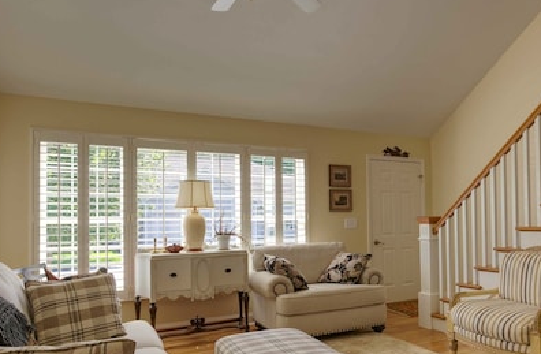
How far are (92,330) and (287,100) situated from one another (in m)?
3.24

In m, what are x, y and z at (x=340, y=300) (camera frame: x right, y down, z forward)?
(0.69, 1.20, 4.01)

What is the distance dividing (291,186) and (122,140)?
1.91m

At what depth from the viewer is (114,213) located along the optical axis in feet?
14.6

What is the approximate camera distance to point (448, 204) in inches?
222

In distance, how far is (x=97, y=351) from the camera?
4.19 feet

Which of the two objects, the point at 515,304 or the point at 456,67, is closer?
the point at 515,304

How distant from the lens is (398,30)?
427 cm

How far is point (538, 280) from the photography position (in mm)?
2760

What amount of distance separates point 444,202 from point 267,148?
2623 mm

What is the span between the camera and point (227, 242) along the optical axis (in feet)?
15.2

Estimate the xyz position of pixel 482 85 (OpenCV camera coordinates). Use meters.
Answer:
(2.63, -1.13, 5.06)

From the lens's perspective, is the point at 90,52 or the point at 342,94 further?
the point at 342,94

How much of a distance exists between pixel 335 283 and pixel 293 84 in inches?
86.3

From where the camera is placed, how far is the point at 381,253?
5.58m

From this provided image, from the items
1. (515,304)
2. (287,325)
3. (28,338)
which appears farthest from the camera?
(287,325)

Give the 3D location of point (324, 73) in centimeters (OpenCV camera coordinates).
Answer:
(60, -111, 465)

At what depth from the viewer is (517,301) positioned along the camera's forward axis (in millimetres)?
2889

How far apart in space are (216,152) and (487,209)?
9.54ft

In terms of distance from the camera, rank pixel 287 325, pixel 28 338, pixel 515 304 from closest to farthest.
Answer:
pixel 28 338 → pixel 515 304 → pixel 287 325

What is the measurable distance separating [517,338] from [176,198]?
342 centimetres

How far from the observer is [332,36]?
4.21 meters

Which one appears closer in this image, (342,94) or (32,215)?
(32,215)
